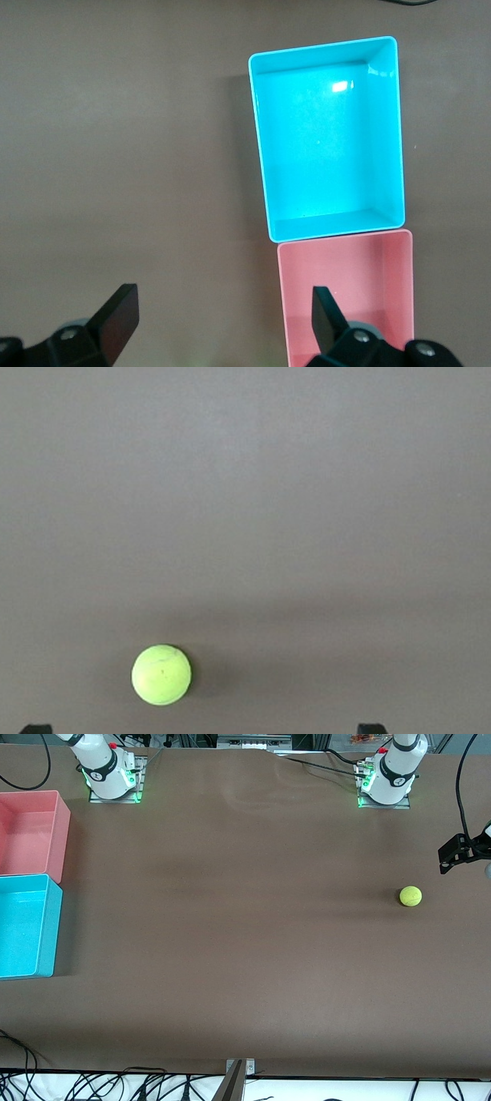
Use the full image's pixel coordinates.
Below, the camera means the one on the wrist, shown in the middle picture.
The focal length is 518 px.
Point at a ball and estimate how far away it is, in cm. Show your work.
Pixel: (161, 676)
Opposite edges: (154, 705), (169, 643)
Apparent size = sqrt((169 - 154)^2 + (705 - 643)^2) = 64 px
True size: about 6.9 cm
Depth = focal length * true size / apparent size = 518 * 6.9 / 64 = 55.8 cm
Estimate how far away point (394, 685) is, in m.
0.61
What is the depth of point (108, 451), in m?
0.60
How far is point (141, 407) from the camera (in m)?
0.59
